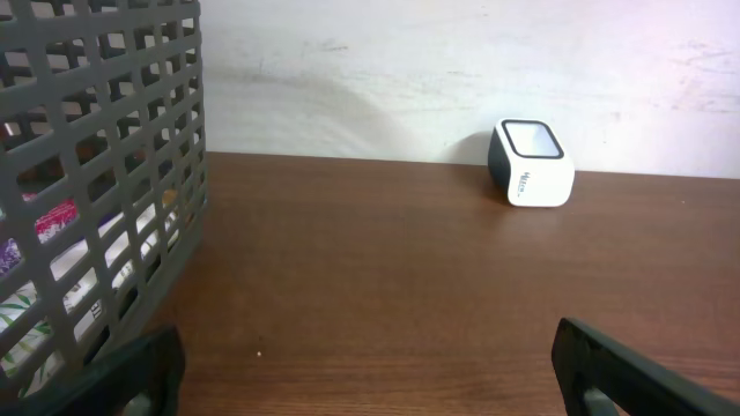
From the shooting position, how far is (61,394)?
0.062m

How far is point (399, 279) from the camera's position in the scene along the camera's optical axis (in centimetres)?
37.3

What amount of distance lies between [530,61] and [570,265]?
0.314 metres

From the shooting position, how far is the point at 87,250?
0.210 metres

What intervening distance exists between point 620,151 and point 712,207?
150mm

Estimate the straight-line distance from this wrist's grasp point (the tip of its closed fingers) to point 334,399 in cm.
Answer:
19.5

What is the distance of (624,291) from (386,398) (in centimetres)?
27.6

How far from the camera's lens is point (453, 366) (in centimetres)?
28.9

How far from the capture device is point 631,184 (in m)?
0.608

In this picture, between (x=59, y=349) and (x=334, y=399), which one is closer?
(x=59, y=349)

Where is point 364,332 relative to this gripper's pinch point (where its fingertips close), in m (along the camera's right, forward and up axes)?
(-0.005, 0.218, -0.069)

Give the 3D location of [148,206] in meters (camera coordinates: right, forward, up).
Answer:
(-0.160, 0.267, 0.002)

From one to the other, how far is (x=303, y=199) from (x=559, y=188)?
34.4cm

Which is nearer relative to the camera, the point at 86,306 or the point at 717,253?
the point at 86,306

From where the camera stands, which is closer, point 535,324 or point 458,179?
point 535,324

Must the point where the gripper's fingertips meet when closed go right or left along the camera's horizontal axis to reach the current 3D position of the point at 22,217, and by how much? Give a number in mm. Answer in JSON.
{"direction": "left", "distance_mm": 149}

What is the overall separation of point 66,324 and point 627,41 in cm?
70.0

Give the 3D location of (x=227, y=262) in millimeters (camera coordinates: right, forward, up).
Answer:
(-146, 378, -54)

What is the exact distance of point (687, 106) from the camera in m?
0.588

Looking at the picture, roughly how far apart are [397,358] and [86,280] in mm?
215

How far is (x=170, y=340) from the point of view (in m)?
0.092

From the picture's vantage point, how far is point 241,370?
0.901ft

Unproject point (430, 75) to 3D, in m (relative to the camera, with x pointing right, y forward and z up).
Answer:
(0.088, 0.563, 0.200)

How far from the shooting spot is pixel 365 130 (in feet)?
1.993

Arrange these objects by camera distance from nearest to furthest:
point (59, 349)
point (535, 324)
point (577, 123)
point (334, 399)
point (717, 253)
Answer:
1. point (59, 349)
2. point (334, 399)
3. point (535, 324)
4. point (717, 253)
5. point (577, 123)

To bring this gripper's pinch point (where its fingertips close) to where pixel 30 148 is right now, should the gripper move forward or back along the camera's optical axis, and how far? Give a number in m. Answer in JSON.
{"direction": "forward", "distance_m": 0.065}

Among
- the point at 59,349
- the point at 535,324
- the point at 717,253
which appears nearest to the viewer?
the point at 59,349
